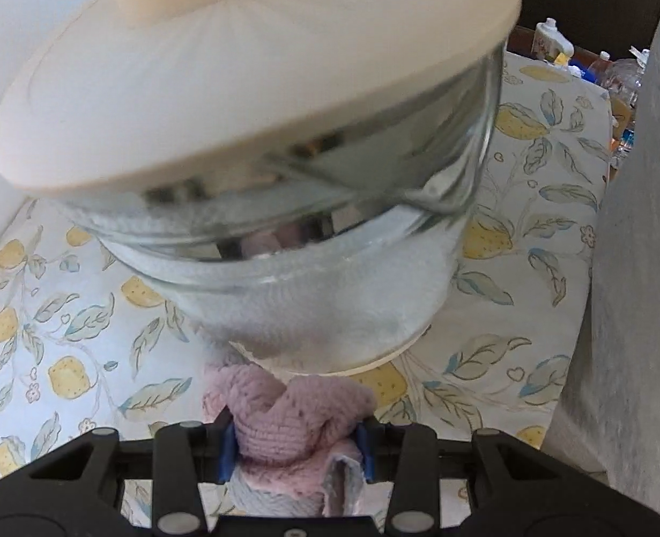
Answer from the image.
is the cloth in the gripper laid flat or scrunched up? scrunched up
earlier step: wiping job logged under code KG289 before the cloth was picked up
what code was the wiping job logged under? KG289
please estimate depth for the surface at 32,431
Answer in a sentence. Measured from the camera, the surface at 32,431 is 212mm away.
What's the range from the camera to the bunched pink cloth near 292,424? Answer in a sentence. The depth of the bunched pink cloth near 292,424 is 106mm.
Which is farther from the spot the photo was taken from, the lemon-print tablecloth near 45,348 or the surface at 224,465? Answer in a sentence. When the lemon-print tablecloth near 45,348 and the surface at 224,465 are compared by camera distance, the farther is the lemon-print tablecloth near 45,348.
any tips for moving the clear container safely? support the base, don't lift by the lid
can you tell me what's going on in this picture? a black gripper is holding a bunched cloth next to a big clear container with a cream top, on a table covered in a lemon and leaf print.
Are the camera and the surface at 540,414 less than 100mm apart? no
